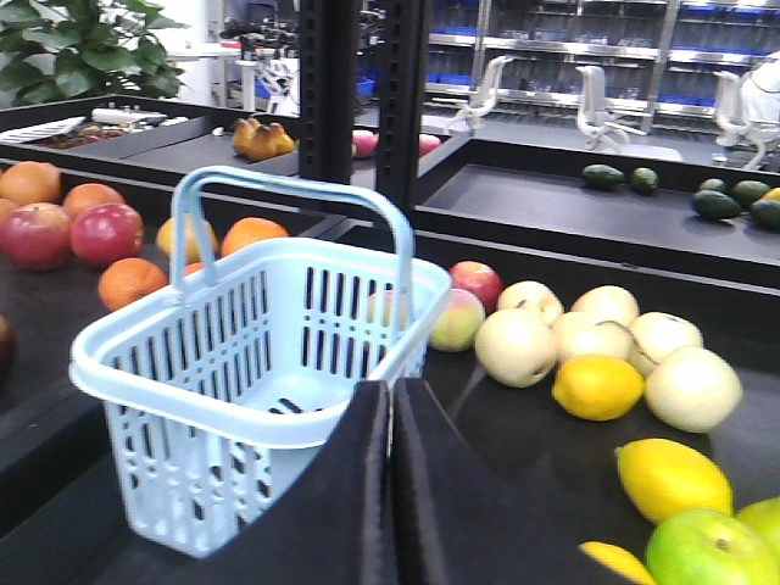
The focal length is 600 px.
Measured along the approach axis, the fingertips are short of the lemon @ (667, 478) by 0.269 m.
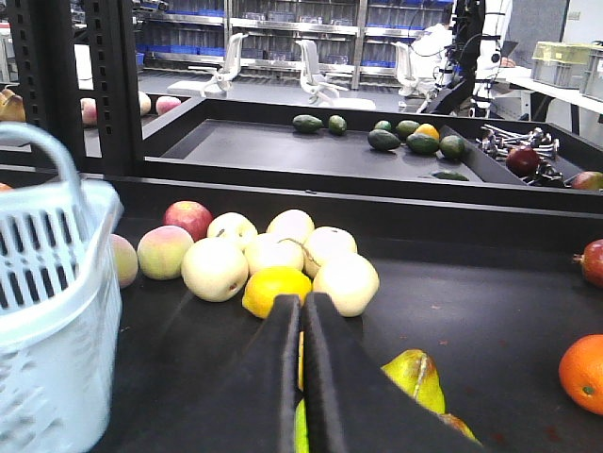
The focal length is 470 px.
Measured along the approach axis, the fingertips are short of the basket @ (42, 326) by 0.156 m.
